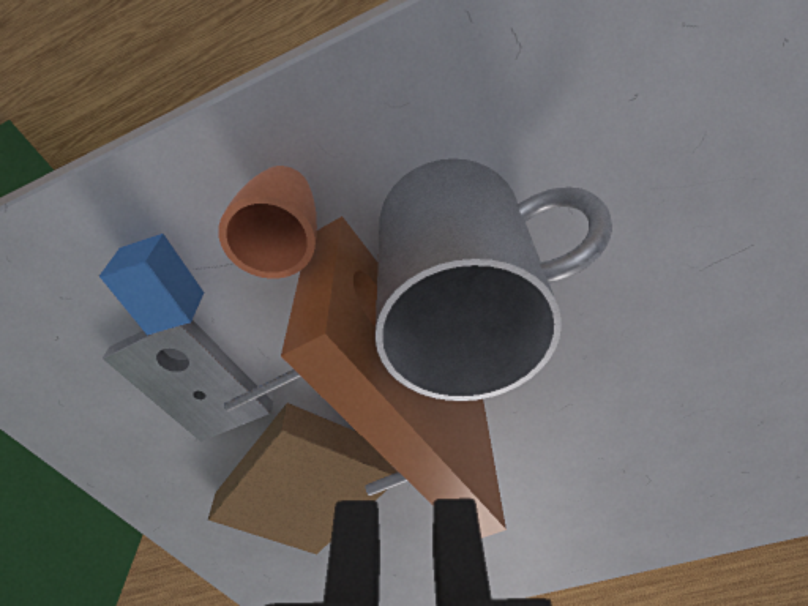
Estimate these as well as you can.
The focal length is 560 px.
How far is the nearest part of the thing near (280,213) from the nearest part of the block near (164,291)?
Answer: Approximately 5.5 centimetres
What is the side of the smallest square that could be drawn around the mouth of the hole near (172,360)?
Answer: Approximately 2.1 centimetres
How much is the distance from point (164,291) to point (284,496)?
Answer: Approximately 20.6 centimetres
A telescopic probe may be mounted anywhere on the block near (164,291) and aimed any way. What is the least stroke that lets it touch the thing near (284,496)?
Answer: Approximately 10.8 centimetres
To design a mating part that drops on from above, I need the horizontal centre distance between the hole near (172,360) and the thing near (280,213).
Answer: Approximately 14.4 centimetres
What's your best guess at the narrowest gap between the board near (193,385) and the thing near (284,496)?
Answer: Approximately 0.8 centimetres
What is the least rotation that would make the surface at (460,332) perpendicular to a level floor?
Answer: Approximately 0 degrees
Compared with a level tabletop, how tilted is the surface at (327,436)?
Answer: Approximately 90 degrees
